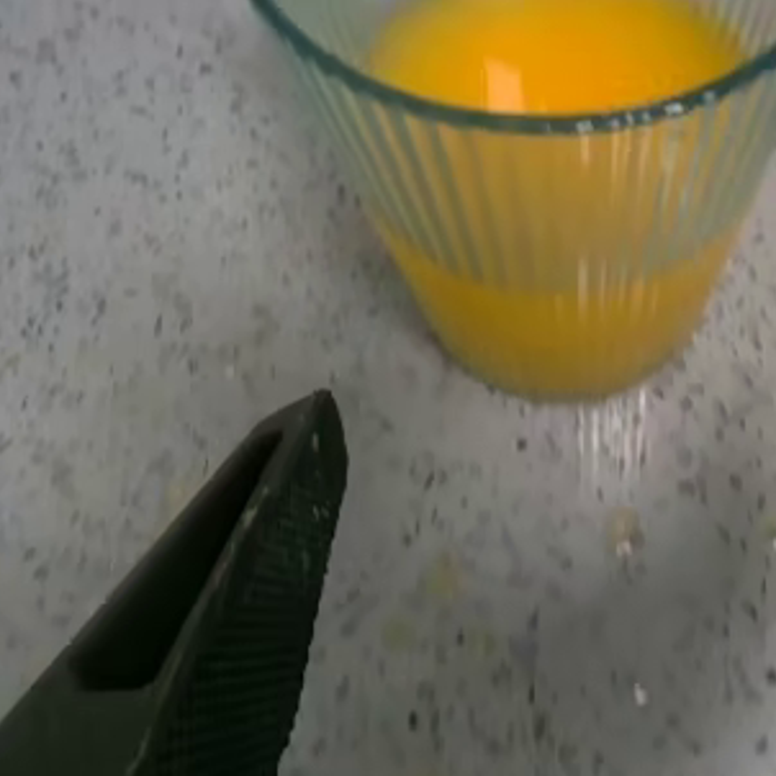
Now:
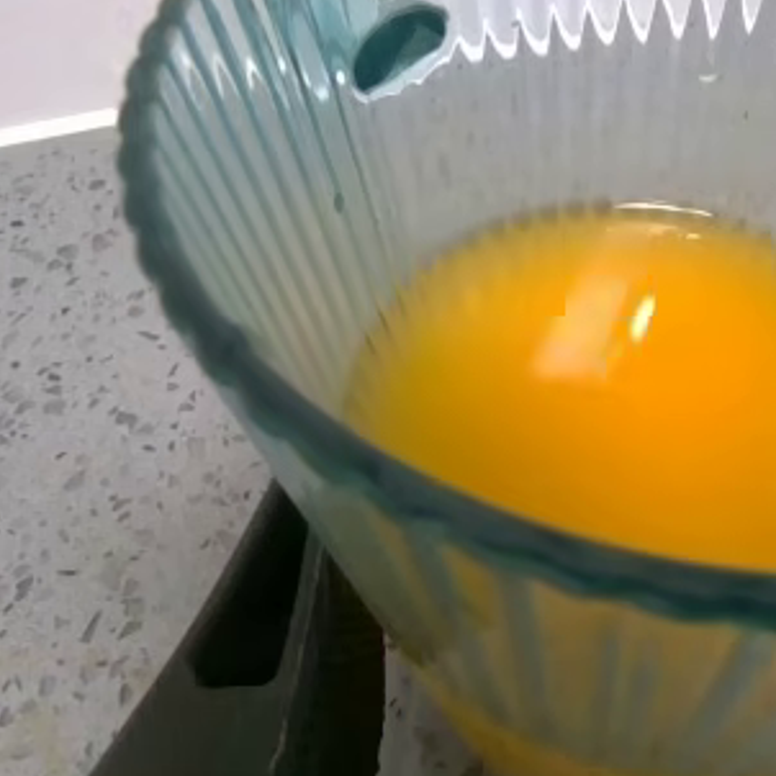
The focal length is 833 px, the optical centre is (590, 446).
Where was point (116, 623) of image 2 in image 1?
[175, 321]
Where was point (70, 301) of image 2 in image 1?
[65, 88]
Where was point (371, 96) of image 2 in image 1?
out of view
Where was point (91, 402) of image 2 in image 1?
[106, 168]
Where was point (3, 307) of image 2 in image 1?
[14, 98]
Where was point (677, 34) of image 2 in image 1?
out of view
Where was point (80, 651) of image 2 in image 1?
[155, 342]
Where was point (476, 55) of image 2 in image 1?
out of view
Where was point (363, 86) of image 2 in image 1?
out of view
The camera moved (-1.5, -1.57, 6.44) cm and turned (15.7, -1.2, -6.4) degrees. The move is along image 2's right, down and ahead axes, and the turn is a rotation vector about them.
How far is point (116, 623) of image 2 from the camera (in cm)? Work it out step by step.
Match in image 1: (175, 321)
Lens distortion: small
Corrected for the turn = (175, 321) rotated by (-15.7, 1.2, 6.4) degrees = (204, 507)
Disparity in y = 507 - 623 = -116 px
Pixels from centre = 507 - 446 = 61 px
Depth = (focal length * move down - pixels from centre * move ahead) / disparity = (833 * (-1.57) - 61 * 6.44) / (-116) = (-1307.81 - 392.84) / (-116) = -1700.65 / (-116) = 14.7 cm
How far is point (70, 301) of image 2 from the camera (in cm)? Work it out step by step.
Match in image 1: (65, 88)
Lens distortion: small
Corrected for the turn = (65, 88) rotated by (-15.7, 1.2, 6.4) degrees = (157, 289)
Disparity in x = 157 - 70 = 87 px
Pixels from centre = 157 - 590 = -433 px
Depth = (focal length * move right - pixels from centre * move ahead) / disparity = (833 * (-1.5) - (-433) * 6.44) / 87 = (-1249.5 - (-2788.52)) / 87 = 1539.02 / 87 = 17.7 cm
